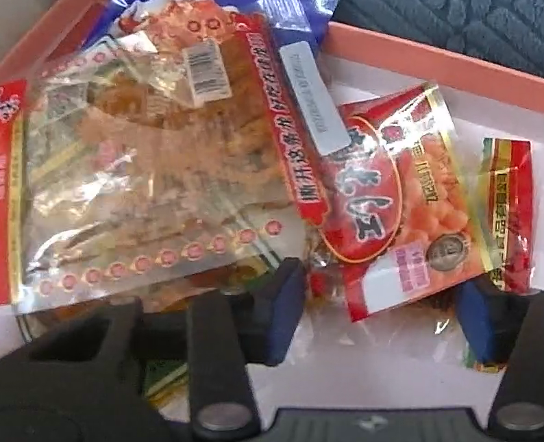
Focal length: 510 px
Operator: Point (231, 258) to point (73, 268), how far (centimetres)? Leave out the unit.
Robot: 5.5
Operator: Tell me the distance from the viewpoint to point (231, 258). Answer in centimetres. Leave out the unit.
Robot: 16.3
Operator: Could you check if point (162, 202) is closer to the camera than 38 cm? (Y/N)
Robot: Y
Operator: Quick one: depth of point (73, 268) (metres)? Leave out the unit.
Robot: 0.164
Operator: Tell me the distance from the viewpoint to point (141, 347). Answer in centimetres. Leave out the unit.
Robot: 8.8
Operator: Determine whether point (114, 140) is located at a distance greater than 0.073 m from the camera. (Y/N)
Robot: Y
